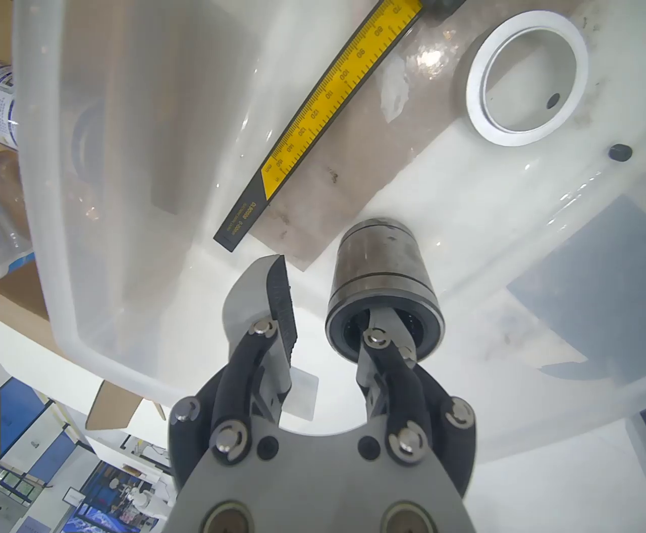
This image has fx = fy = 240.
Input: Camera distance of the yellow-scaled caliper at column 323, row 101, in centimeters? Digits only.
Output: 11.0
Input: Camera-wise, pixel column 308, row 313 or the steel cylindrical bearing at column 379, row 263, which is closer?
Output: steel cylindrical bearing at column 379, row 263
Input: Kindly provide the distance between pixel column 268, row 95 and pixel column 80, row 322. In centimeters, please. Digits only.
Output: 13.7
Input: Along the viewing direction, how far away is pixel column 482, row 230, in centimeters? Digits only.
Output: 13.9
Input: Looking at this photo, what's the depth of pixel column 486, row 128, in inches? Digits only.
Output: 4.0
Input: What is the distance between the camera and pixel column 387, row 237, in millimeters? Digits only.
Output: 129
